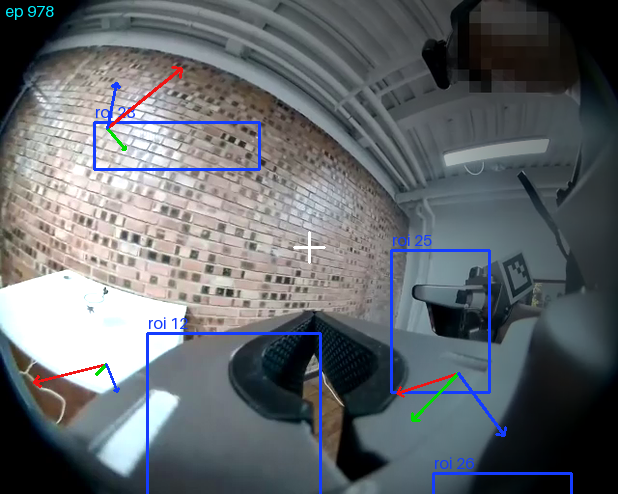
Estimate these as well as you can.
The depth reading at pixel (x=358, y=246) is 1.49 meters.
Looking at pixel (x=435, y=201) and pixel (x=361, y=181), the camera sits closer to pixel (x=361, y=181).
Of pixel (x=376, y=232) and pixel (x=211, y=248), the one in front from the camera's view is pixel (x=211, y=248).
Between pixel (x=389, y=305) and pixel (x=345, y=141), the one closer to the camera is pixel (x=345, y=141).
